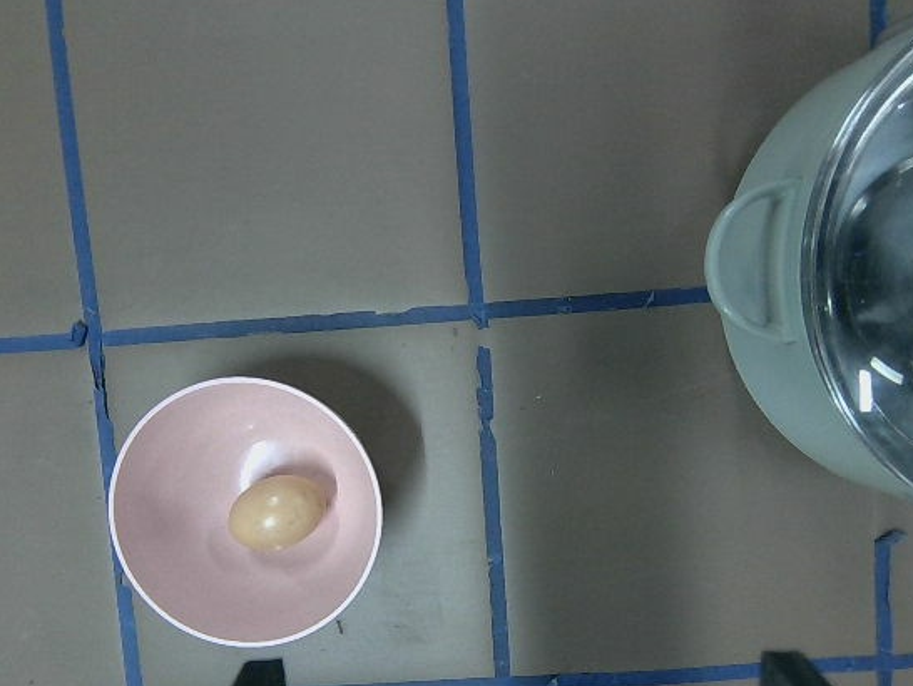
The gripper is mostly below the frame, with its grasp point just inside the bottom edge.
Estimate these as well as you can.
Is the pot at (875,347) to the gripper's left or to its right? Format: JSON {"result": "right"}
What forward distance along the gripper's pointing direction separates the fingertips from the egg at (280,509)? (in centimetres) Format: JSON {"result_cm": 28.6}
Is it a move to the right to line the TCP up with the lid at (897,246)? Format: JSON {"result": true}
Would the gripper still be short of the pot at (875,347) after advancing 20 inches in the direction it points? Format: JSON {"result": false}
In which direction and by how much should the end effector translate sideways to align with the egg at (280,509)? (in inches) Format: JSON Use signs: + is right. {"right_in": -4.6}
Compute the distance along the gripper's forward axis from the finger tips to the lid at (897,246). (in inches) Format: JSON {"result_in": 10.5}
